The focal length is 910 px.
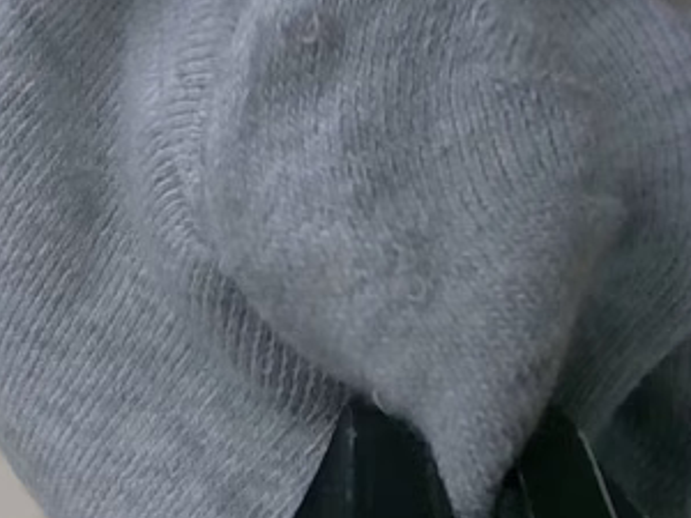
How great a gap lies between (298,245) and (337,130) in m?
0.01

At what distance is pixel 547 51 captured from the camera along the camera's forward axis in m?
0.08

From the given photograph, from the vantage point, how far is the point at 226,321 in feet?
0.32

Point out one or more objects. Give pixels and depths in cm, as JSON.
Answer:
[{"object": "socks", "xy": [388, 240], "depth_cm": 7.8}]

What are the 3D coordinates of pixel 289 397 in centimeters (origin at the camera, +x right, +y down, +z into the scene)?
(-0.6, 1.5, 9.6)

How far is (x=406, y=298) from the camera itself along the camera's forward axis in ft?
0.25

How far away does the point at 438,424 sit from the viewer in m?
0.07

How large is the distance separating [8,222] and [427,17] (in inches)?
2.04

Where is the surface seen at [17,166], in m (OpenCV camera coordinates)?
(-0.036, -0.010, 0.101)

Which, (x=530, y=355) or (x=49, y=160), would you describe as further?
(x=49, y=160)

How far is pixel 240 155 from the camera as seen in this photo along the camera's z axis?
0.09 metres

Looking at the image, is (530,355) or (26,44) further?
(26,44)

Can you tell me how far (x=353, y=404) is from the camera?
8.3 centimetres

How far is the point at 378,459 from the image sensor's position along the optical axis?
0.225ft

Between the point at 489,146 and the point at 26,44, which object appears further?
the point at 26,44

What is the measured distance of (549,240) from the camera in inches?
2.95

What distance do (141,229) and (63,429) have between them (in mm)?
25
